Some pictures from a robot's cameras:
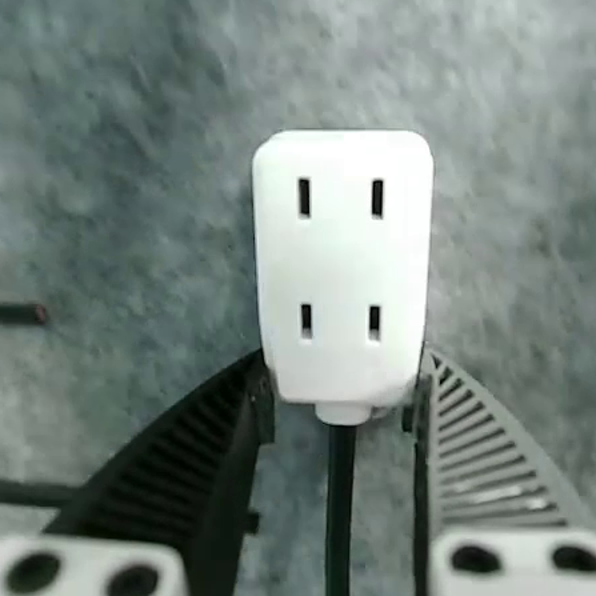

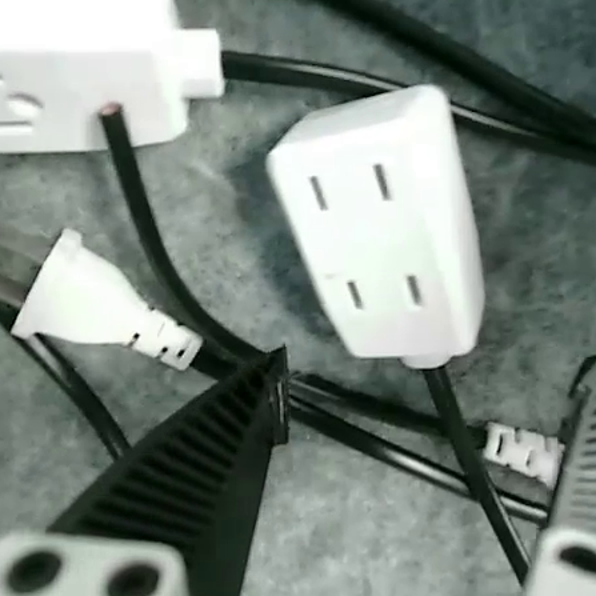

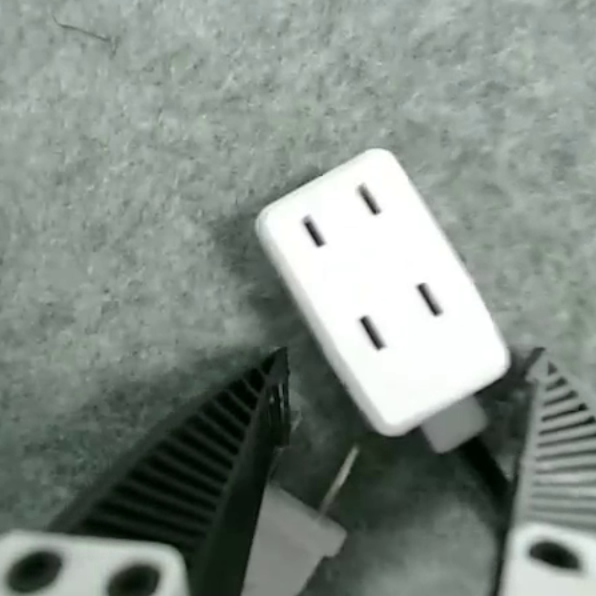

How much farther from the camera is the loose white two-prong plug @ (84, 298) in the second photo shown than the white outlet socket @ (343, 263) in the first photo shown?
24mm

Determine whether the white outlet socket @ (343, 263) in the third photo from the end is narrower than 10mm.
no

